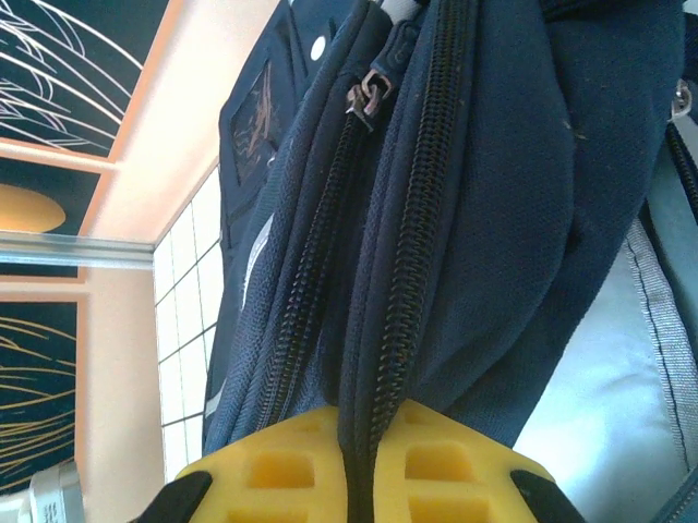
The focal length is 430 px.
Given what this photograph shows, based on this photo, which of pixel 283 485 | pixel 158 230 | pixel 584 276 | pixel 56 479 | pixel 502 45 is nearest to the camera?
pixel 283 485

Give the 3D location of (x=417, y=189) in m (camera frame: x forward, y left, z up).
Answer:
(0.082, -0.013, 0.015)

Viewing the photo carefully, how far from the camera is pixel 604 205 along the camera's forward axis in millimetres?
116

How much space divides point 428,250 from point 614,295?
0.154 meters

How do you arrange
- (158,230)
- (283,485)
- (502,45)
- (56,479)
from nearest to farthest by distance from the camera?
(283,485), (502,45), (56,479), (158,230)

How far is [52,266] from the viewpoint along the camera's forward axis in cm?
74.2

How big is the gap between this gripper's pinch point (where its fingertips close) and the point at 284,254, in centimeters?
4.1

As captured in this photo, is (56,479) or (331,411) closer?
(331,411)

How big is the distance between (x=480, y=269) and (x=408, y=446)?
0.136 ft

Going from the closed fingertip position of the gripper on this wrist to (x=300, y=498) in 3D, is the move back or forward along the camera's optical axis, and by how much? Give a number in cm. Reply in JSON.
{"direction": "back", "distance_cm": 3.5}

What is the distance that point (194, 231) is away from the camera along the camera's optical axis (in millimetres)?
615

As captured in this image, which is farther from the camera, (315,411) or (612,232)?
(612,232)

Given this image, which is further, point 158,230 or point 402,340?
point 158,230

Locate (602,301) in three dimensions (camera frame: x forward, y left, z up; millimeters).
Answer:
(196, -117, -16)

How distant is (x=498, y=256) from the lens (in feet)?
0.310

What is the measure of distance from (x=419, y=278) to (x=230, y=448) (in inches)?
1.72

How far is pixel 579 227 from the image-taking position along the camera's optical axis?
11.4 cm

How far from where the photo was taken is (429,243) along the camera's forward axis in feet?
0.267

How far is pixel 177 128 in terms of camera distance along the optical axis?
21.05 inches

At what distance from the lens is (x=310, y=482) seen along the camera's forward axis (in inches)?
2.77

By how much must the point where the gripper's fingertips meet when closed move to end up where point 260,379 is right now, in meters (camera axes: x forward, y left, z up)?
(0.000, 0.021, 0.010)

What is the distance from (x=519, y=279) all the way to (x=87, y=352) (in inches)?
31.69

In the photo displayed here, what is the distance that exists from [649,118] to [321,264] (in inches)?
3.86

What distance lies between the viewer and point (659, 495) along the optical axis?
0.564 feet

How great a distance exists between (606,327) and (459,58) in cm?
15.9

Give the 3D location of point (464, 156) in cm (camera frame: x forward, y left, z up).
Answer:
(9.1, -2.4, 2.3)

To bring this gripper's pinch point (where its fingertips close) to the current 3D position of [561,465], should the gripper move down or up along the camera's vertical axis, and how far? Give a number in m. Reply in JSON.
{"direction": "down", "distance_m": 0.059}
